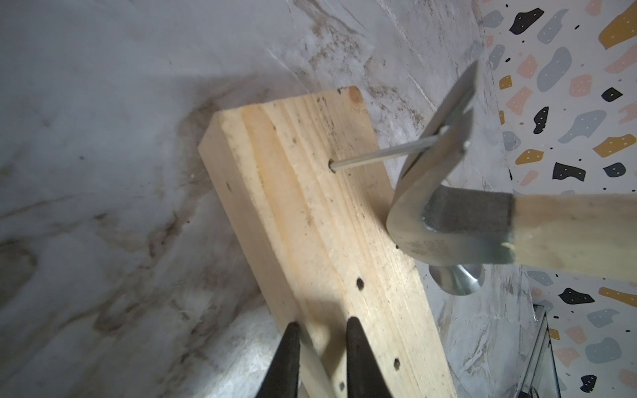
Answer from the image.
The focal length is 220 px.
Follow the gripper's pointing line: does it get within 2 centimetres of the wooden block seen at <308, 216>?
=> No
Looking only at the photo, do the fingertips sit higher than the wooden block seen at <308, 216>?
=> No
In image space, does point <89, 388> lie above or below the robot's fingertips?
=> Below
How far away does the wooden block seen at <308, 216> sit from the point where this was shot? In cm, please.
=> 8.9
